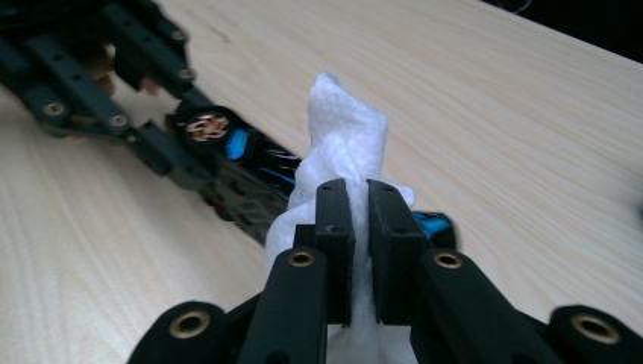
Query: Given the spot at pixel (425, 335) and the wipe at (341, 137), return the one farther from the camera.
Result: wipe at (341, 137)
